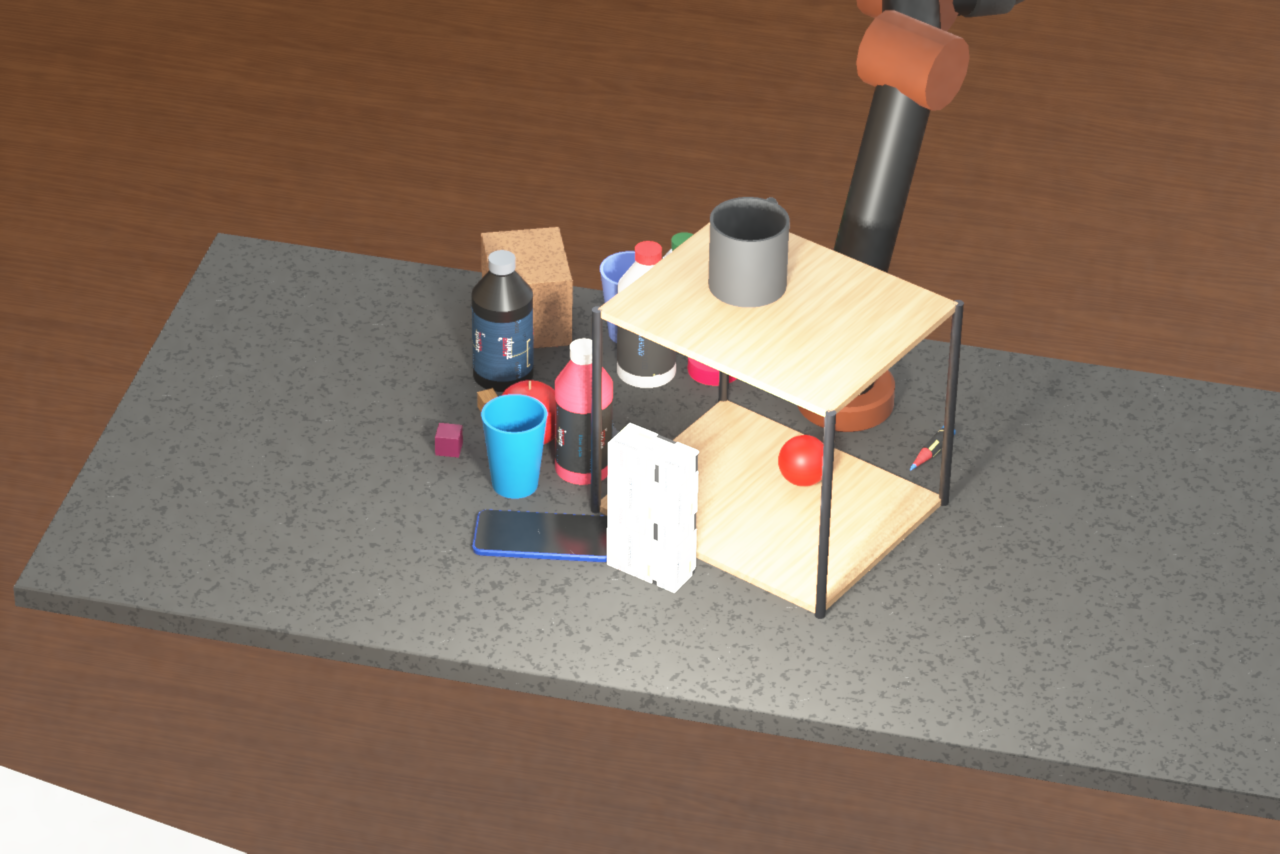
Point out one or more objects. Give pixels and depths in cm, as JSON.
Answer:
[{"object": "marker", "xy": [930, 448], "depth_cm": 443.3}, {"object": "bottle", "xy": [579, 416], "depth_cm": 434.2}]

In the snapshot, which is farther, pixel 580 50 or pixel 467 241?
pixel 580 50

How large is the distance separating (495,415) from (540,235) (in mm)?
331

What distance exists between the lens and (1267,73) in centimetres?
665.8

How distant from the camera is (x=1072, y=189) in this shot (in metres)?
6.374

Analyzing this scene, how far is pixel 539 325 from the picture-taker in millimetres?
4580

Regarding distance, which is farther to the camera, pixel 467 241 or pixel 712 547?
pixel 467 241

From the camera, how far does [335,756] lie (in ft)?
17.326

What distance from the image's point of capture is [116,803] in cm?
520.3

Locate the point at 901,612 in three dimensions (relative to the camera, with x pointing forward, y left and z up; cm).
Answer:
(423.0, -27.8, -19.7)

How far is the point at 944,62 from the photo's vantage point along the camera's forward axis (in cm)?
429.2

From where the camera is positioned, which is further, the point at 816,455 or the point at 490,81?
the point at 490,81

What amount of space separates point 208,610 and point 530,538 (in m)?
0.358

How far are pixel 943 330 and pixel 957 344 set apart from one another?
182.6cm

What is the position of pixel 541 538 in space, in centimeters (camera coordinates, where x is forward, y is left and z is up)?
(430.9, 10.7, -12.1)

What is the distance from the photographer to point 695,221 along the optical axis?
6289 millimetres

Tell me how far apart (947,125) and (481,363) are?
215.5 cm

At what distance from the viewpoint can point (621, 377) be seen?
455.3 cm
